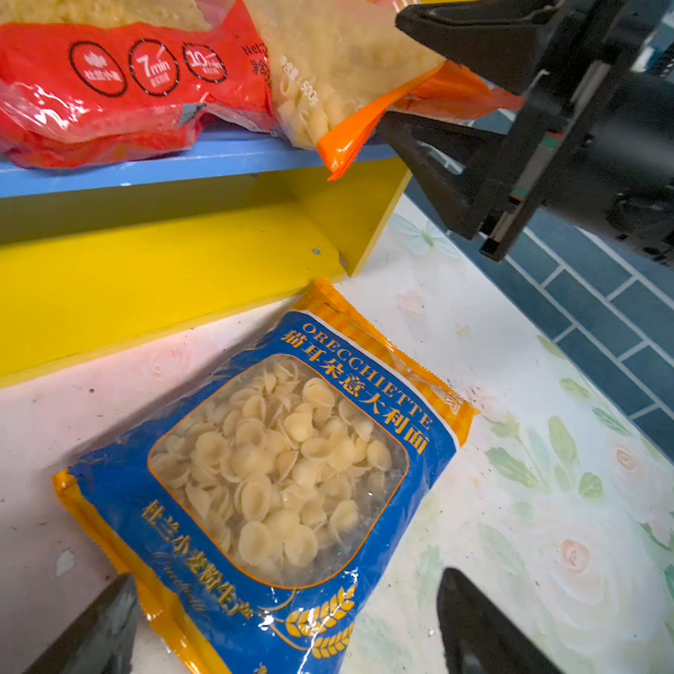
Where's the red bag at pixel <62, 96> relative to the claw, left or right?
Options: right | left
left
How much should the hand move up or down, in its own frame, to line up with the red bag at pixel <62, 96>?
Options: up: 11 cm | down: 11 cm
up: 11 cm
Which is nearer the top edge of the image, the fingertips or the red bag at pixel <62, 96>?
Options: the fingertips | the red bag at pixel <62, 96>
the red bag at pixel <62, 96>
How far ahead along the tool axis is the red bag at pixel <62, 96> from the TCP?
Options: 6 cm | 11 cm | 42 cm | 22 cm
11 cm
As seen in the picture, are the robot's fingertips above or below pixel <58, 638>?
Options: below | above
above
